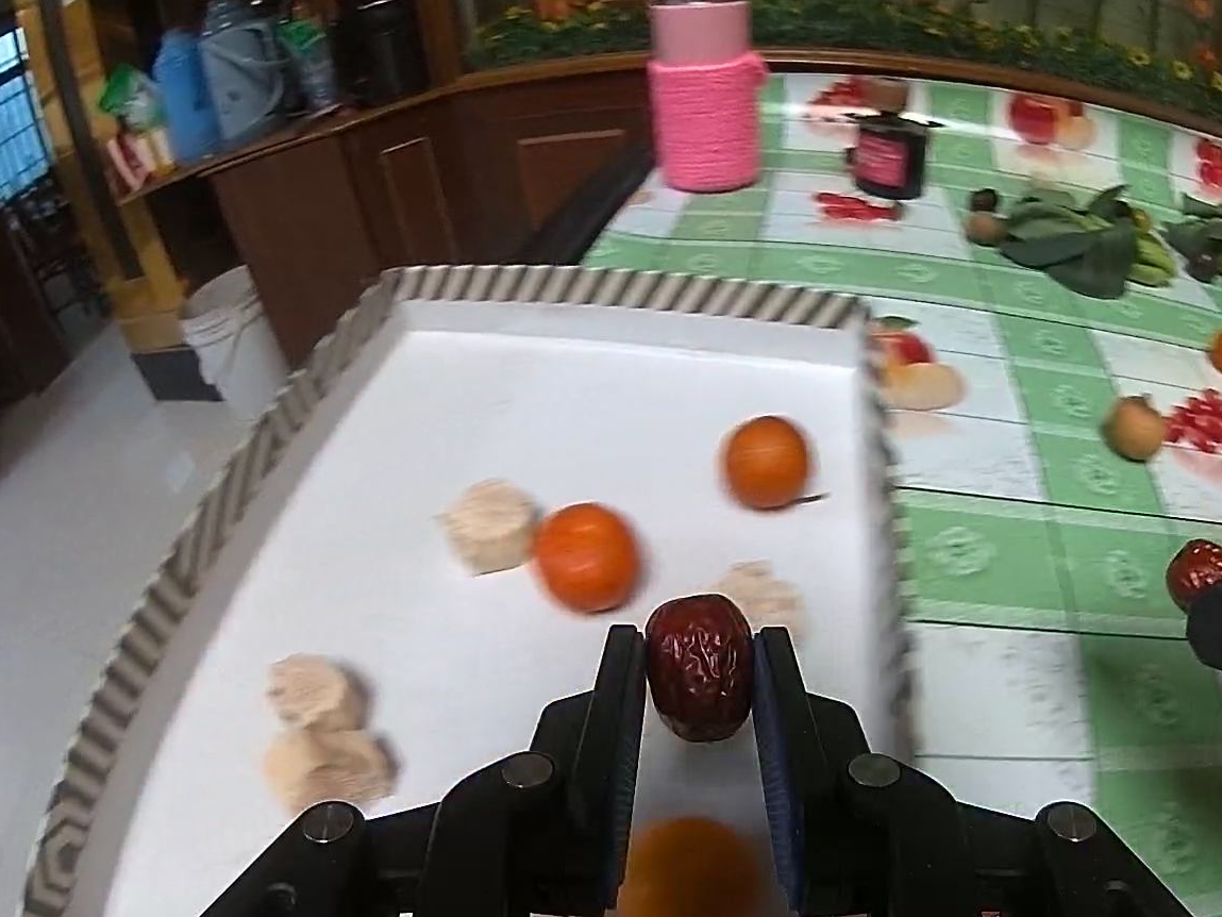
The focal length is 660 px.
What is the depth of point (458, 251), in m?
1.372
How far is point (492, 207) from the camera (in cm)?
131.6
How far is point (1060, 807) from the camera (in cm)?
6.7
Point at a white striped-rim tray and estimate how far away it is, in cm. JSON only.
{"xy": [618, 296], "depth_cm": 27.7}
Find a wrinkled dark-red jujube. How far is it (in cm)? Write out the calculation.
Pixel: (700, 666)
Endpoints: (696, 595), (706, 743)
Span in the image = sqrt((706 - 696)^2 + (743 - 595)^2) = 148 px
Actual span ≈ 2.7 cm
Distance = focal length * actual span / span in the image = 660 * 2.7 / 148 = 12.0 cm
